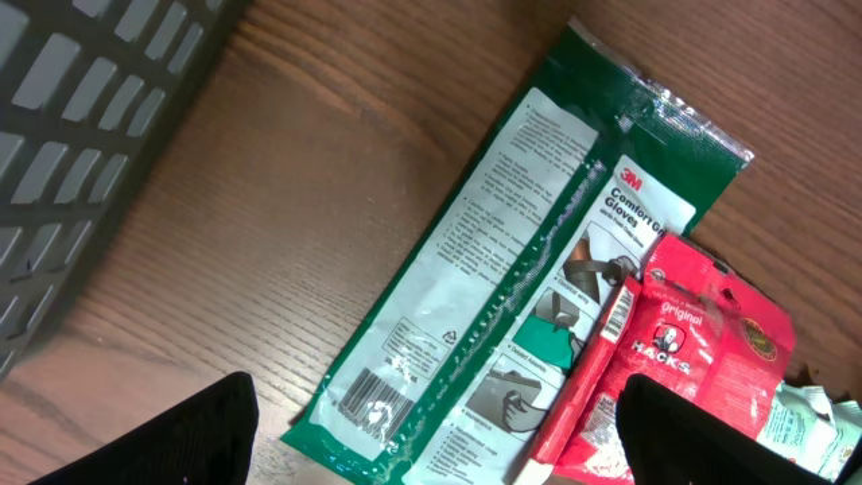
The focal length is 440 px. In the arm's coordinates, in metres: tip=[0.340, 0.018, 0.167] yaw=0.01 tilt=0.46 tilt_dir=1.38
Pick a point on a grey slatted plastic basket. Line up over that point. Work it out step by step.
Grey slatted plastic basket: pixel (105, 59)
Where the gripper would land: (405, 297)
Offset right in the picture ≈ -0.115 m
Offset up in the picture ≈ 0.100 m
Picture right, in the arm's axes = (cos(yaw), sin(yaw)) = (cos(0.01), sin(0.01)) = (1.000, 0.010)
Picture up, in the arm's axes = (-sin(yaw), cos(yaw)) = (-0.010, 1.000)
Move = offset right * picture right + offset up * picture up = -0.115 * (1.000, 0.010) + 0.100 * (-0.010, 1.000) = (-0.116, 0.099) m
New position = tip + move = (0.340, 0.018) + (-0.116, 0.099) = (0.224, 0.117) m
Distance to move = sqrt((-0.116)^2 + 0.099^2) = 0.153 m
Lined up already (within 0.02 m)? 0.153 >= 0.02, so no
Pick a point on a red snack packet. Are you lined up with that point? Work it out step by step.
Red snack packet: pixel (707, 341)
Where the gripper would land: (405, 297)
Offset right in the picture ≈ 0.171 m
Offset up in the picture ≈ -0.022 m
Picture right, in the arm's axes = (cos(yaw), sin(yaw)) = (cos(0.01), sin(0.01)) = (1.000, 0.010)
Picture up, in the arm's axes = (-sin(yaw), cos(yaw)) = (-0.010, 1.000)
Move = offset right * picture right + offset up * picture up = 0.171 * (1.000, 0.010) + (-0.022) * (-0.010, 1.000) = (0.171, -0.020) m
New position = tip + move = (0.340, 0.018) + (0.171, -0.020) = (0.511, -0.002) m
Distance to move = sqrt(0.171^2 + (-0.020)^2) = 0.172 m
Lined up (within 0.02 m)? 0.172 >= 0.02, so no
